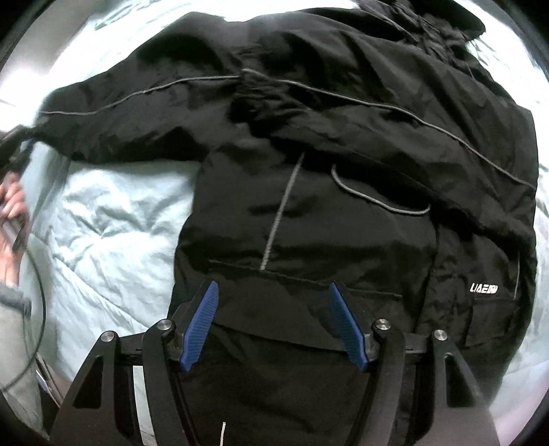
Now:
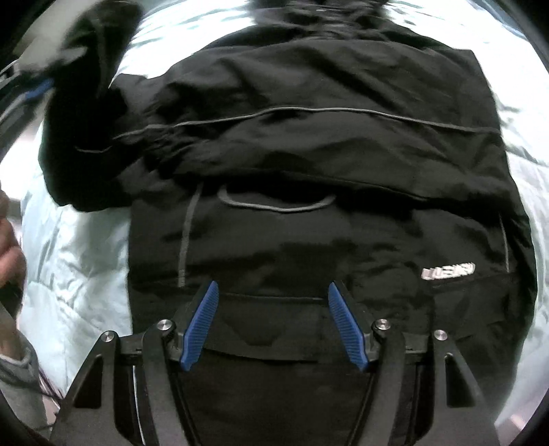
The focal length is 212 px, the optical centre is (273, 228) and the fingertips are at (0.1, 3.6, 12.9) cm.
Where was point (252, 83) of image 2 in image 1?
[377, 72]
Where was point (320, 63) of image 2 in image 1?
[431, 80]
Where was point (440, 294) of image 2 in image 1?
[477, 305]
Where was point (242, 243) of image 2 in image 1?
[350, 233]
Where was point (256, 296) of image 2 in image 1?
[352, 288]
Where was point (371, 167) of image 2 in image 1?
[460, 192]
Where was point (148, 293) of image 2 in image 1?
[212, 272]
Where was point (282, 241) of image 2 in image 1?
[393, 239]
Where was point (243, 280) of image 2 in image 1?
[343, 271]
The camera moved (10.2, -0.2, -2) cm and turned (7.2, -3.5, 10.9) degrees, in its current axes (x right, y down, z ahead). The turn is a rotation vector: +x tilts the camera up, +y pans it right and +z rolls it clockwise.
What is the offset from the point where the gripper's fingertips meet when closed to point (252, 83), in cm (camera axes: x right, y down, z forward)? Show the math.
Match in image 1: (377, 72)
Lens distortion: too large to triangulate
Depth by eye ≈ 18.4 cm
Right of the camera ≈ -2.2 cm
Down from the camera ≈ -15.3 cm
Offset = (right, down, depth) - fingertips = (-2.2, -15.3, 18.4) - (0.1, 3.6, 12.9) = (-2.3, -18.9, 5.5) cm
Is that point where the fingertips would close? no
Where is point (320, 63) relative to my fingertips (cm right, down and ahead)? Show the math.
Match in image 1: (431, 80)
Lens distortion: too large to triangulate
Depth by eye ≈ 17.3 cm
Right of the camera ≈ 5.1 cm
Down from the camera ≈ -17.7 cm
Offset = (right, down, depth) - fingertips = (5.1, -17.7, 17.3) - (0.1, 3.6, 12.9) = (5.0, -21.3, 4.4) cm
Is that point where the fingertips would close? no
